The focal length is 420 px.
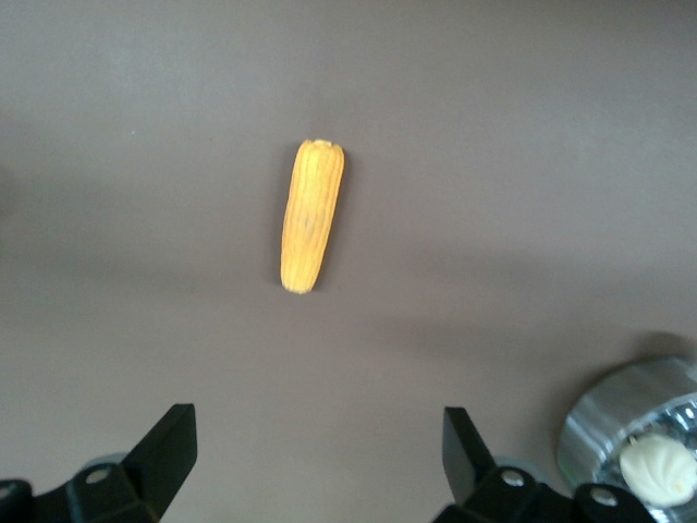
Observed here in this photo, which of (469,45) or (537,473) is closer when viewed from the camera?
(469,45)

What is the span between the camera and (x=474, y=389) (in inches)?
20.03

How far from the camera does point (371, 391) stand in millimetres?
512

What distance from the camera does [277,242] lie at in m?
0.47

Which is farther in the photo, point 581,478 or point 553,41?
point 581,478

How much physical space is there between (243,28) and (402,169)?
8.23 inches

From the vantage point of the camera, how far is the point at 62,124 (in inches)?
17.22

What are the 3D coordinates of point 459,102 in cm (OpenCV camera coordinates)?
(10.9, -16.2, 42.4)

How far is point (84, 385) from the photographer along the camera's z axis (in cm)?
51.7

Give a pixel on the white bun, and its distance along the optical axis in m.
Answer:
(657,466), 0.477 m

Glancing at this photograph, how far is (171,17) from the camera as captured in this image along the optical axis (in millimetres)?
409

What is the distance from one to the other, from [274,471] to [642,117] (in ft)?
1.93

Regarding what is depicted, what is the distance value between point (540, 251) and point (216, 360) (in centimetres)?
39.5

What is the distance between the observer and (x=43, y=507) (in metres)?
0.10

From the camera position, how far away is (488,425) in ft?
1.71

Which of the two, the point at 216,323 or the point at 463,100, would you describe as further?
the point at 216,323

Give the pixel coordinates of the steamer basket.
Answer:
[637,432]

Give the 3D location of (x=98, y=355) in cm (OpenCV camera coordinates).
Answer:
(-30.6, 11.2, 50.6)

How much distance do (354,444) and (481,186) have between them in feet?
1.14
